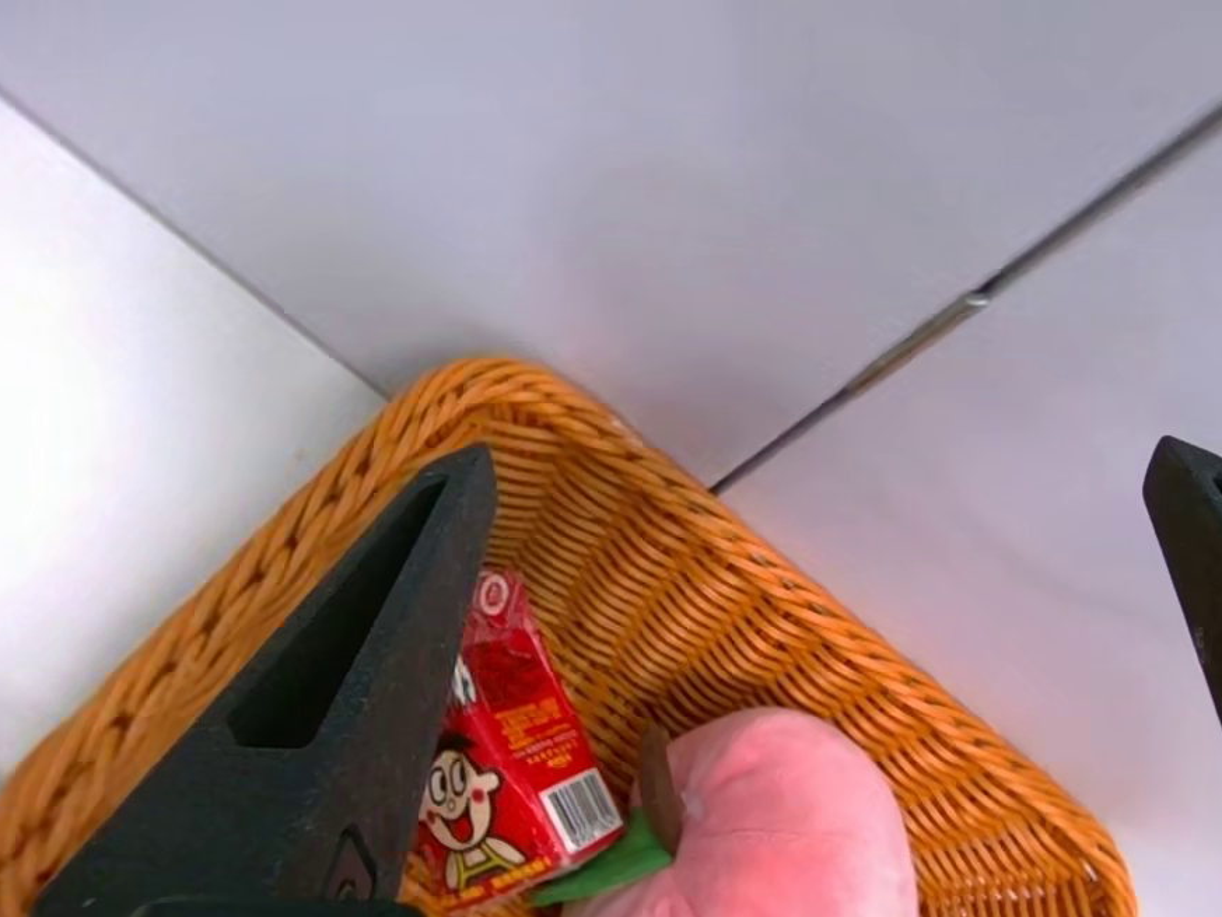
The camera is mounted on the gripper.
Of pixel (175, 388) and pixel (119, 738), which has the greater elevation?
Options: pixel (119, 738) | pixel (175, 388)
pixel (119, 738)
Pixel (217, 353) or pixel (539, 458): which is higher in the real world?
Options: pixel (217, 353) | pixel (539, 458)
pixel (539, 458)
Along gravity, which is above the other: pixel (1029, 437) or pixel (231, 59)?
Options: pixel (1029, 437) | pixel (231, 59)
pixel (1029, 437)
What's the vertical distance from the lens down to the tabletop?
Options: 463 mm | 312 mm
312 mm
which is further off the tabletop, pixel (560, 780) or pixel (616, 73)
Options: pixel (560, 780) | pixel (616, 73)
pixel (616, 73)
